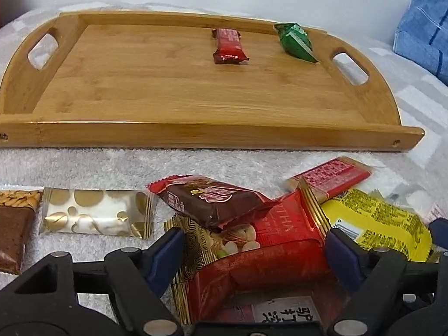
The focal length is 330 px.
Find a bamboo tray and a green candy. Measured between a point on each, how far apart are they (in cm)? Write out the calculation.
Bamboo tray: pixel (189, 133), depth ~ 21.8 cm
Green candy: pixel (296, 42), depth ~ 36.2 cm
Difference in the image plane ~ 15.0 cm
Depth difference = 36.2 - 21.8 = 14.4 cm
Distance = sqrt(difference in the image plane**2 + depth difference**2) = sqrt(15.0**2 + 14.4**2) = 20.8 cm
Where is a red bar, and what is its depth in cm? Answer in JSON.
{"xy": [229, 45], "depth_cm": 33.3}
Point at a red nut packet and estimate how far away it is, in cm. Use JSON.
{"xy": [271, 251], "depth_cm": 13.3}
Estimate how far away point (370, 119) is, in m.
0.30
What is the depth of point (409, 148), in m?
0.28
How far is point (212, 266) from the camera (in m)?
0.12
